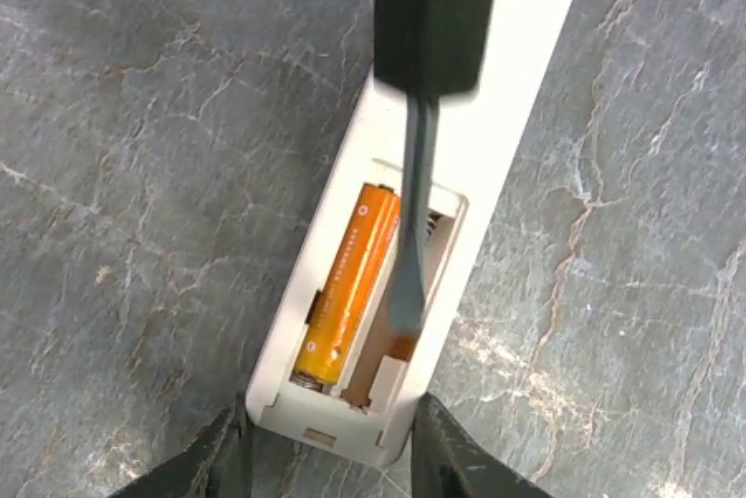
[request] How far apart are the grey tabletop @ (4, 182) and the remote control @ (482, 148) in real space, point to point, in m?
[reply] 0.105m
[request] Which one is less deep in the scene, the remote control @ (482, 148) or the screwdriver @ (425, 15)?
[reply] The screwdriver
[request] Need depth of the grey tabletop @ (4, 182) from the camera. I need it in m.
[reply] 0.142m
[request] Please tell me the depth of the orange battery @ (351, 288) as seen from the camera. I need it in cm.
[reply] 13.7cm
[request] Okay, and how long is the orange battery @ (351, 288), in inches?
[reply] 1.7in
